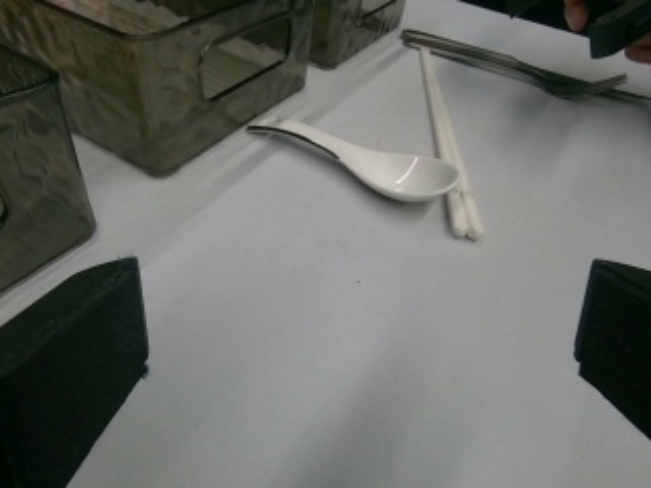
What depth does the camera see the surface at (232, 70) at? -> The surface at (232, 70) sits about 0.269 m away.
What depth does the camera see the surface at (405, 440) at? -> The surface at (405, 440) sits about 0.160 m away.
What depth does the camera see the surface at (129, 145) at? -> The surface at (129, 145) sits about 0.234 m away.
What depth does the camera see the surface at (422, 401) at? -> The surface at (422, 401) sits about 0.171 m away.
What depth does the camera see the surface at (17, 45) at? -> The surface at (17, 45) sits about 0.231 m away.
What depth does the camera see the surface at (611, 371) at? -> The surface at (611, 371) sits about 0.077 m away.
